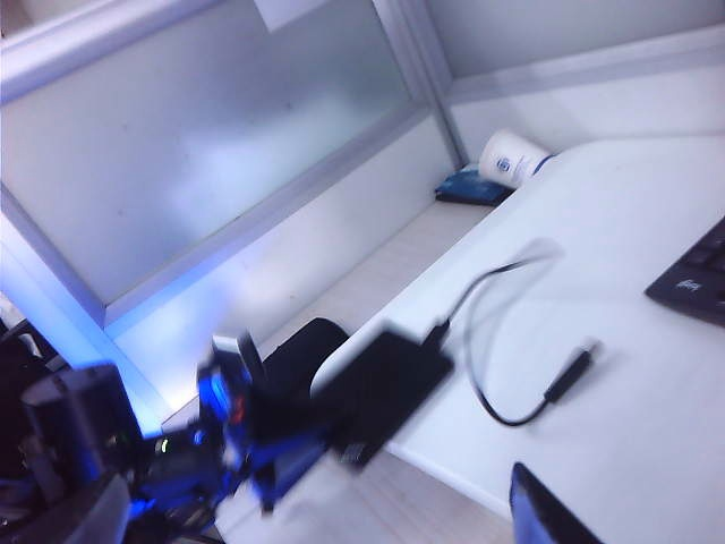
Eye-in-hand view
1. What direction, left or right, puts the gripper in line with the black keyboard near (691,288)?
right
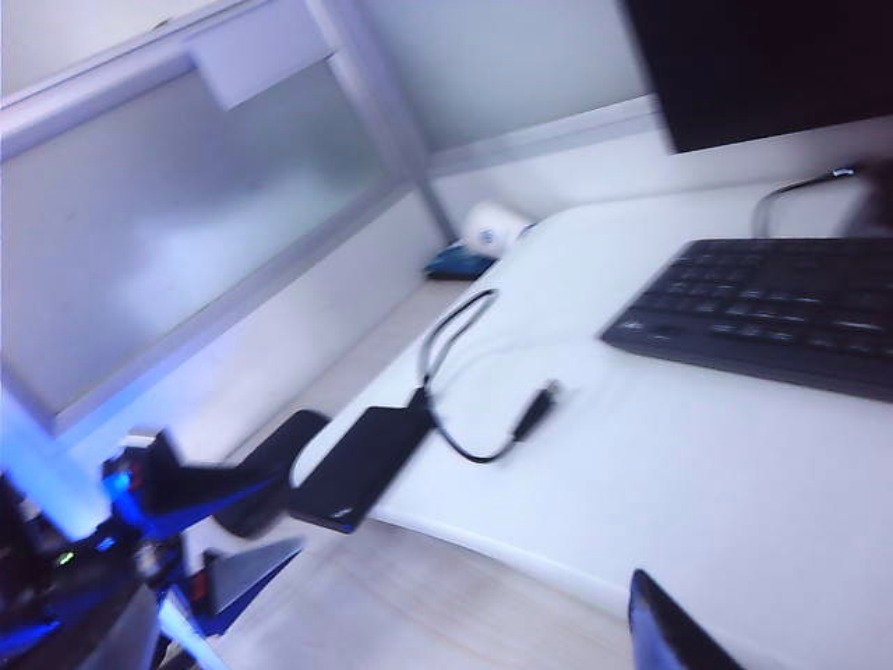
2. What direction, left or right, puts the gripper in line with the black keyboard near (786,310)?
right
